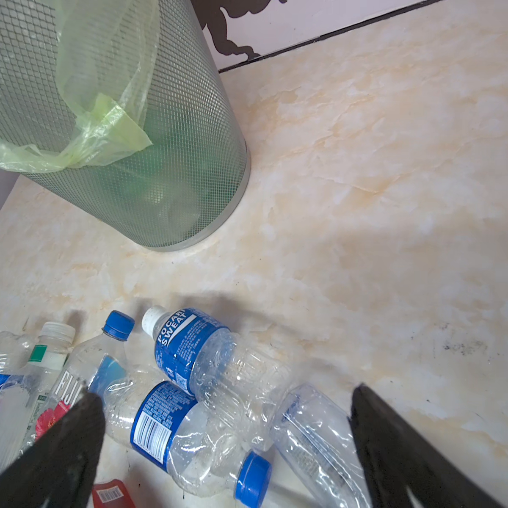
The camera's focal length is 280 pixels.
To reach the blue cap at column 256, row 471, does the blue label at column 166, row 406 need to go left or right, judging by the image?

Right.

Should the gripper move up or down in the image if it needs to get closer to the blue label?

Down.

